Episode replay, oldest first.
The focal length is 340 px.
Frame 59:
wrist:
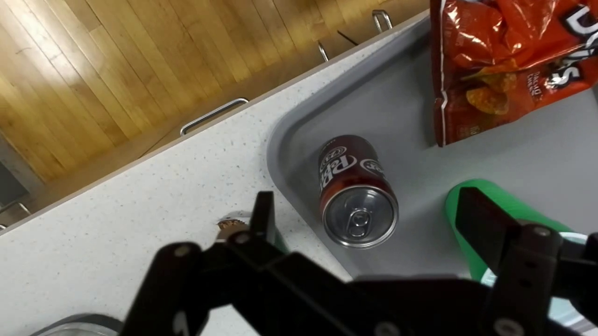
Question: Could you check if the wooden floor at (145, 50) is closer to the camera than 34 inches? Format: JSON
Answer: {"answer": false}

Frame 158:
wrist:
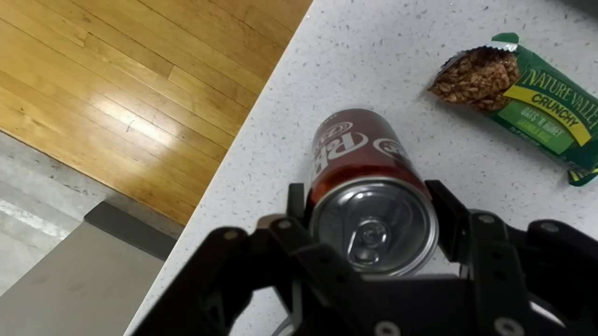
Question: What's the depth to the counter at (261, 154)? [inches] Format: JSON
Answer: {"answer_in": 10.2}

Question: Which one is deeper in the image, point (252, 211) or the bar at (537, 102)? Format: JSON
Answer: {"answer": "point (252, 211)"}

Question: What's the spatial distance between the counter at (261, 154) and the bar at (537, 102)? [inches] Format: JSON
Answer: {"answer_in": 7.2}

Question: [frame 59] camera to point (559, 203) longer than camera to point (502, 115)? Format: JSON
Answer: {"answer": true}

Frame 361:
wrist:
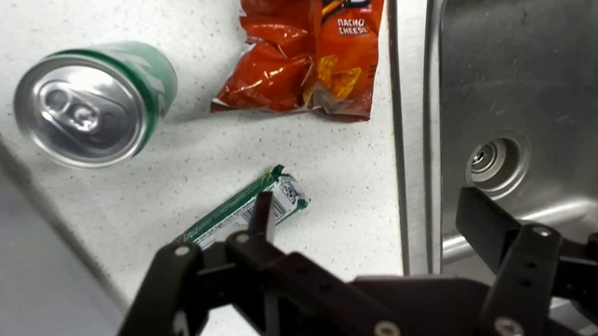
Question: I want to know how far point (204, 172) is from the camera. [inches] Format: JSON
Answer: {"answer_in": 11.3}

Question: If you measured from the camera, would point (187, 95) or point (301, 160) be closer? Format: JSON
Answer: {"answer": "point (187, 95)"}

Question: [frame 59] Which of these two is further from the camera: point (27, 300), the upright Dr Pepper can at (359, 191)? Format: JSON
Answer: {"answer": "point (27, 300)"}

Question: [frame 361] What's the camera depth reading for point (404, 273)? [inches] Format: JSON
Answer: {"answer_in": 15.2}

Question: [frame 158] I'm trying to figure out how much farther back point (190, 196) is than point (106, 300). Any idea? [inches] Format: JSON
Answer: {"answer_in": 9.1}

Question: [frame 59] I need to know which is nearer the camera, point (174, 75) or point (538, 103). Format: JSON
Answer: {"answer": "point (538, 103)"}

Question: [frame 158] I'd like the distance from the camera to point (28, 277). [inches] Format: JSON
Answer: {"answer_in": 40.7}

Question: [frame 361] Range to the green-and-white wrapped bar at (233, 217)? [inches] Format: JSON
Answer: {"answer_in": 11.1}

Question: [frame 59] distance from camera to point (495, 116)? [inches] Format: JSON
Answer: {"answer_in": 10.5}

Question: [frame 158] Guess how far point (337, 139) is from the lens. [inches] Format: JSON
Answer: {"answer_in": 7.3}

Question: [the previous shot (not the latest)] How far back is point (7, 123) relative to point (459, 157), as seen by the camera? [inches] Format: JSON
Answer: {"answer_in": 39.4}

